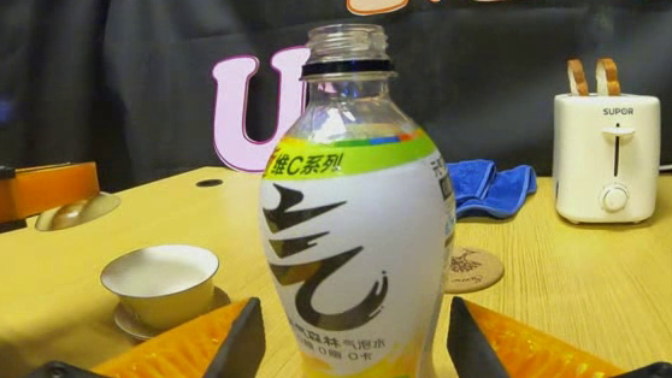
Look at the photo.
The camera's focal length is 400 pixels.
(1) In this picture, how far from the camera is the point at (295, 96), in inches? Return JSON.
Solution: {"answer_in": 31.3}
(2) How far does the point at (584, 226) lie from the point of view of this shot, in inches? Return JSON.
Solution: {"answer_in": 16.3}
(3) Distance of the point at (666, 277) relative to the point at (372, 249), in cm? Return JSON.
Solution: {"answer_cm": 34.1}
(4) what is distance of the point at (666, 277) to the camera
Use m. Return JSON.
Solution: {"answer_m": 0.257}
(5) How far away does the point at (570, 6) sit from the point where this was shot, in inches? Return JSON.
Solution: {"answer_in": 20.3}
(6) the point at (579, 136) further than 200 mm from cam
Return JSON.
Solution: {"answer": true}
